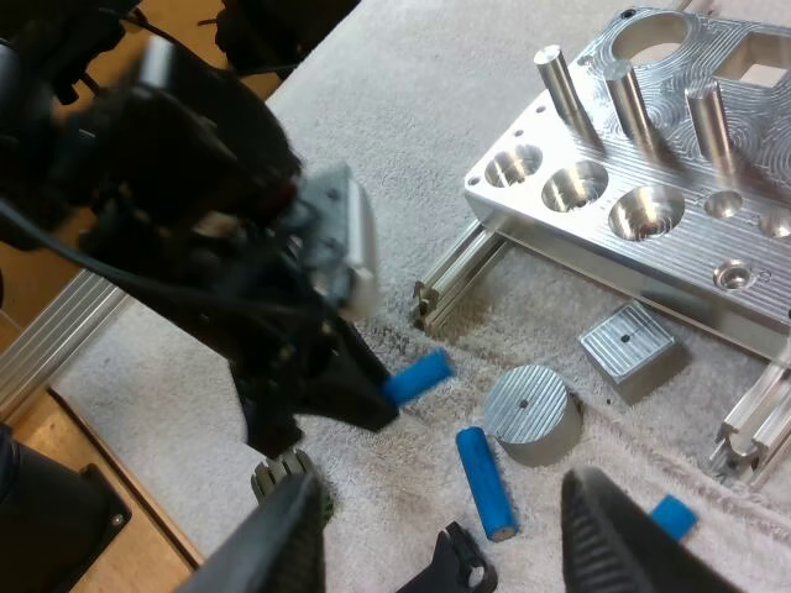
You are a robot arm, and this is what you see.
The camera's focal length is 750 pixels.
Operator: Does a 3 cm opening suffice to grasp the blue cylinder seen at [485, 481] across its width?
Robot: Yes
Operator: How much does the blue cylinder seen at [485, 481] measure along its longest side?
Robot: 6.5 cm
